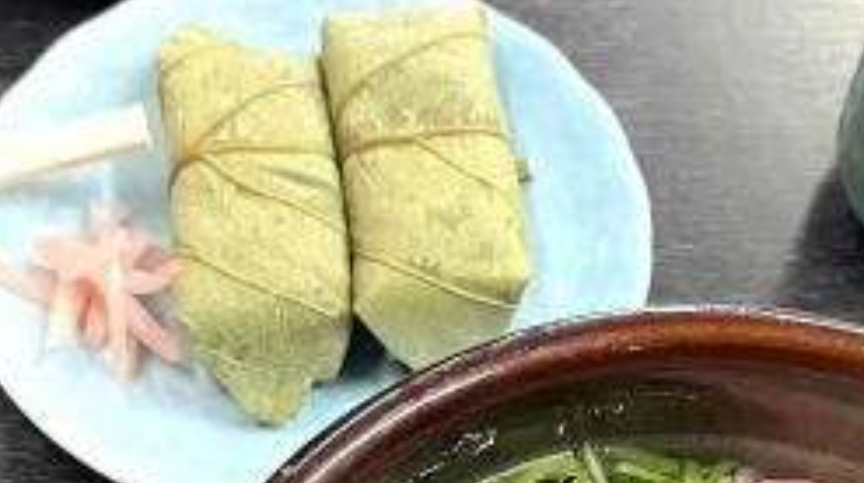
Looking at this photo, what's the depth of the green leaf wrapper at (x=253, y=218)? Answer in inches. Round it. Don't use digits.
Twenty inches.

Looking at this photo, what's the depth of the white plate at (x=180, y=400)? Answer in inches. Round it. Don't use digits.
Twenty inches.

Looking at this photo, what's the depth of the spot at pixel (x=208, y=271)? Answer in inches. Round it. Don't use digits.
Twenty inches.

Looking at this photo, what's the depth of the spot at pixel (x=774, y=260)? Answer in inches. Round it. Don't use digits.
Twenty-two inches.

Looking at this photo, what's the depth of the spot at pixel (x=648, y=348)? Answer in inches. Round it. Don't use digits.
Seventeen inches.

